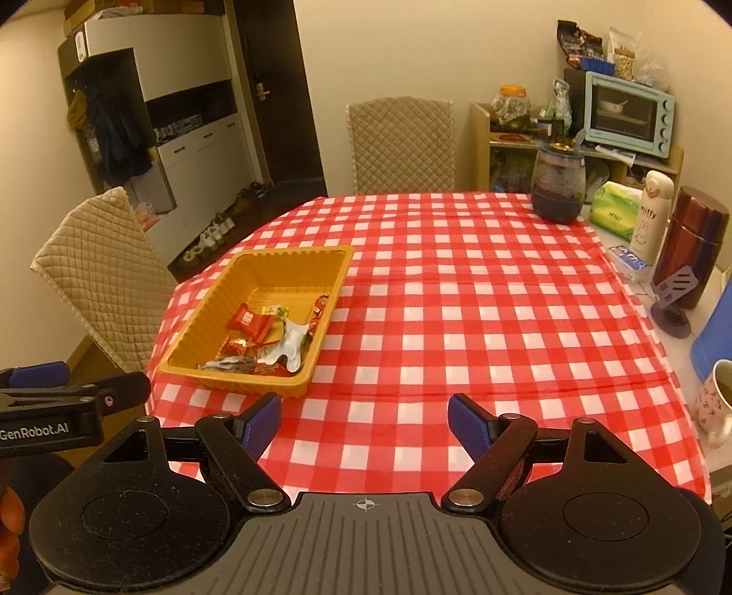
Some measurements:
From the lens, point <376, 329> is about 18.8 inches away.
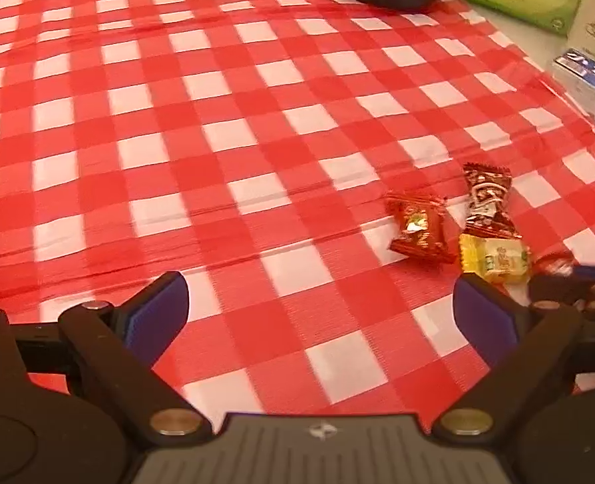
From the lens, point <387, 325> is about 8.9 inches away.
